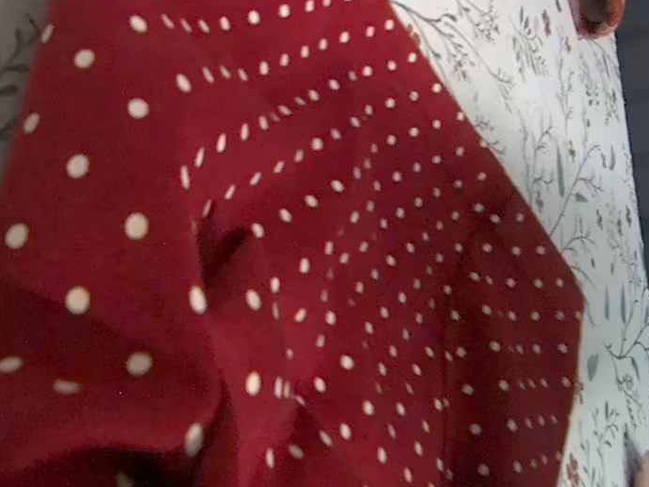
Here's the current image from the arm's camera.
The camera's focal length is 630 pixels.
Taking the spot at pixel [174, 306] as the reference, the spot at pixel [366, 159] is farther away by 10.2 cm.
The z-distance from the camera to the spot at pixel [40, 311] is 8.8 cm.
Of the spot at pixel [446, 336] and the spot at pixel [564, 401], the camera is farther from the spot at pixel [564, 401].
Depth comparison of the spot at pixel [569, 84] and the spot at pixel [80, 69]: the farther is the spot at pixel [569, 84].
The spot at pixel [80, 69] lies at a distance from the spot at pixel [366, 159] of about 11.0 cm.
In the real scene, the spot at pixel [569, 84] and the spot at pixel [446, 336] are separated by 29.8 cm, point to point.
